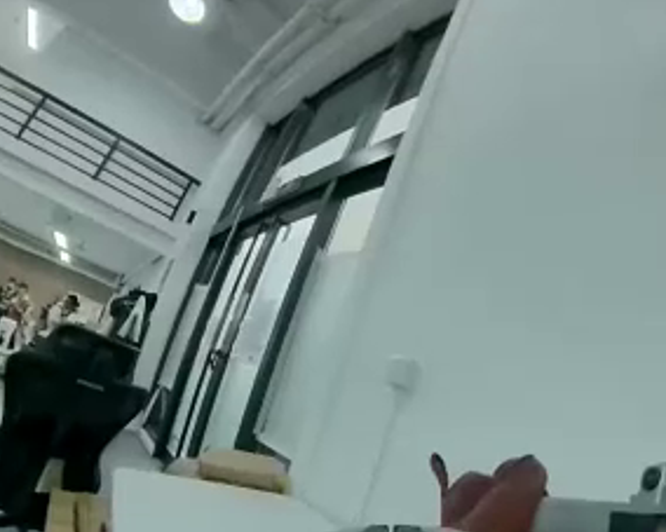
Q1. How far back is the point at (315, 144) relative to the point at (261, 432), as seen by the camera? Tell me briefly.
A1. About 191 centimeters.

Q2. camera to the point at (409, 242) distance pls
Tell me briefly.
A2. Roughly 129 centimeters from the viewpoint.

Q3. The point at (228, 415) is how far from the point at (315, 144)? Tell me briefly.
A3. About 289 centimeters, straight-line.

